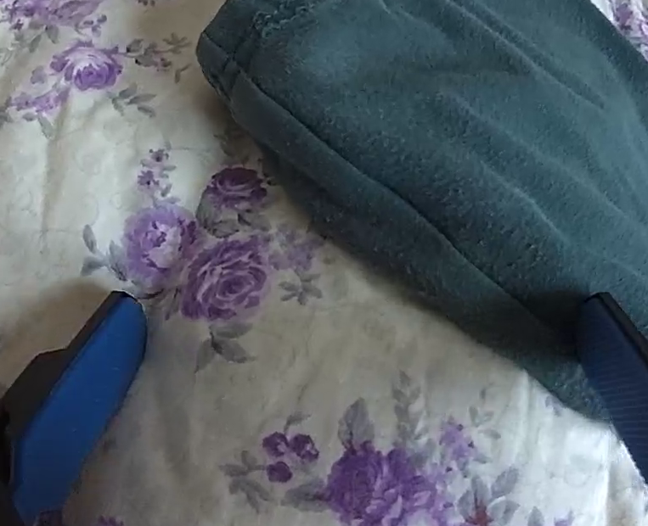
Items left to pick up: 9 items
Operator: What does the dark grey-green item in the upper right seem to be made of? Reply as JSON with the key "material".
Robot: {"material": "fabric"}
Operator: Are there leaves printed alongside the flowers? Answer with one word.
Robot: Yes
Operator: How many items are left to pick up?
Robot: There are 9 items left to pick up.
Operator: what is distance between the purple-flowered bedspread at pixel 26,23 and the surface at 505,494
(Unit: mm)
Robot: Best guess: 182 millimeters.
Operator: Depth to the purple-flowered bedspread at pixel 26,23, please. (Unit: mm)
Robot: It's 132 millimeters away.
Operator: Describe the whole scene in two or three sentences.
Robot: A dark grey-green item with soft folds lies across the upper right, on top of a pale bedspread with a purple floral print. Two blue and black gripper fingers reach in from the lower left and the right edge. The right finger is against the grey-green item.
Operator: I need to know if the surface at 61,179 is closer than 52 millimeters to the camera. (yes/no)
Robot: No
